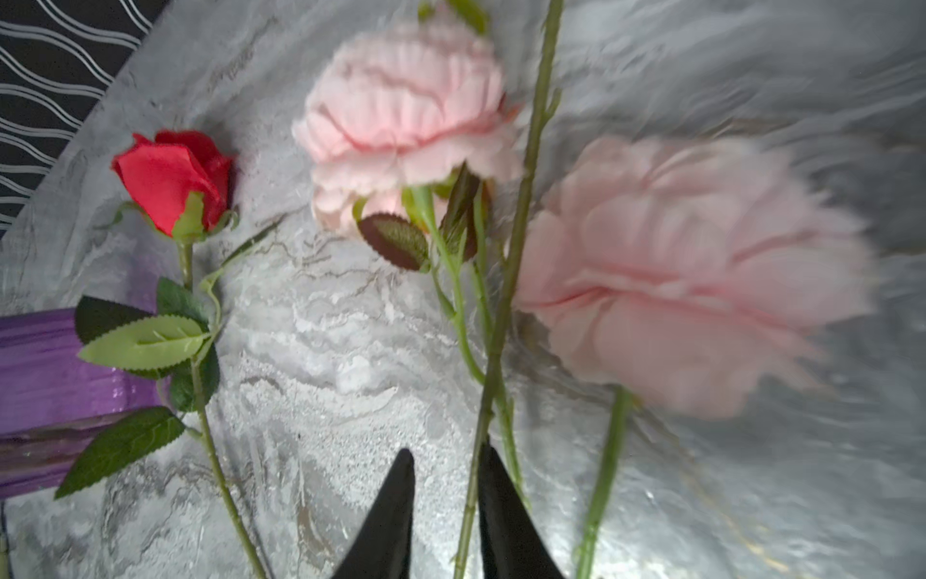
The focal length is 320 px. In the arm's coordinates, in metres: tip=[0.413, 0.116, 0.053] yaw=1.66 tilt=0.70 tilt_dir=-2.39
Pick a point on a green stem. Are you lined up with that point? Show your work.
Green stem: pixel (194, 366)
Spot straight below the gripper: (486, 424)
Gap right in the image ~ -0.186 m
Gap up in the image ~ 0.010 m
Image right, in the arm's axes = (cos(yaw), sin(yaw)) = (cos(1.66), sin(1.66)) = (-0.089, 0.996)
Image up, in the arm's axes = (-sin(yaw), cos(yaw)) = (-0.996, -0.089)
Move = gap right * image right + gap up * image up = -0.186 * (-0.089, 0.996) + 0.010 * (-0.996, -0.089) = (0.007, -0.186) m
Goal = tip + move = (0.413, 0.116) + (0.007, -0.186) = (0.420, -0.070) m
Distance to move = sqrt(0.007**2 + (-0.186)**2) = 0.186 m
Lined up (within 0.02 m)? 0.186 >= 0.02, so no
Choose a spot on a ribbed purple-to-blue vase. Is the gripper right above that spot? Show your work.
Ribbed purple-to-blue vase: pixel (62, 396)
Spot straight below the gripper: (486, 424)
Gap right in the image ~ -0.229 m
Gap up in the image ~ -0.004 m
Image right, in the arm's axes = (cos(yaw), sin(yaw)) = (cos(1.66), sin(1.66)) = (-0.089, 0.996)
Image up, in the arm's axes = (-sin(yaw), cos(yaw)) = (-0.996, -0.089)
Move = gap right * image right + gap up * image up = -0.229 * (-0.089, 0.996) + (-0.004) * (-0.996, -0.089) = (0.024, -0.228) m
Goal = tip + move = (0.413, 0.116) + (0.024, -0.228) = (0.437, -0.112) m
Distance to move = sqrt(0.024**2 + (-0.228)**2) = 0.229 m
Lined up (within 0.02 m)? 0.229 >= 0.02, so no
